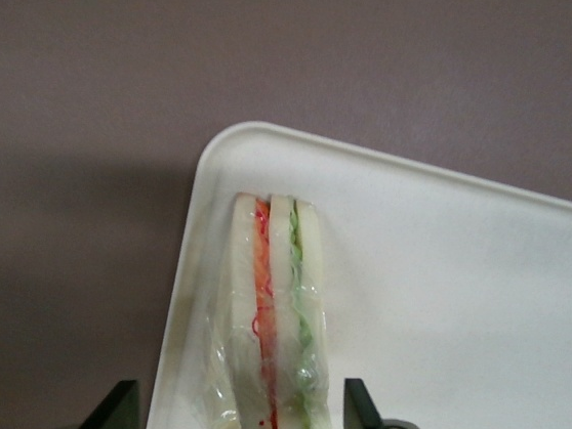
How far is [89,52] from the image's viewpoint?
0.232 metres

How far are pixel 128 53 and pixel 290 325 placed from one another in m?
0.177

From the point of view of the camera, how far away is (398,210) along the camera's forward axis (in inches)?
9.54

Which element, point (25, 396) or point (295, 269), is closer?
point (295, 269)

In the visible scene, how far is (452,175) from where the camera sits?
0.779ft

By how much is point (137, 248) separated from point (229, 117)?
0.321 ft

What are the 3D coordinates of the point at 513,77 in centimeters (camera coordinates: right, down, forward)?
(13.4, -8.1, 23.3)

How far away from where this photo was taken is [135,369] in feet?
0.846

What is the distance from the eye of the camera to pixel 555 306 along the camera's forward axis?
0.251m

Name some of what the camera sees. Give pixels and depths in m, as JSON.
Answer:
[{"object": "cream tray", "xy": [478, 306], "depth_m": 0.251}, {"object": "sandwich", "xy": [273, 348], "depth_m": 0.184}]

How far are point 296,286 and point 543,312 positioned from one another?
17.1 cm

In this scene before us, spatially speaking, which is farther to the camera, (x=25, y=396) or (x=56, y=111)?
(x=25, y=396)

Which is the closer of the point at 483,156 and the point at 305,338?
the point at 305,338

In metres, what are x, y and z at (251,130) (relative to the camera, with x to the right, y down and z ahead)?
(-0.020, -0.049, 0.236)

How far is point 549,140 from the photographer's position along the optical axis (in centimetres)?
23.8

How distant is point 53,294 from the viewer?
25.1cm

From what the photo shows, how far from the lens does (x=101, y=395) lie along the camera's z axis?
0.855 ft

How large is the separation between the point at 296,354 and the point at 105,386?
0.502 ft
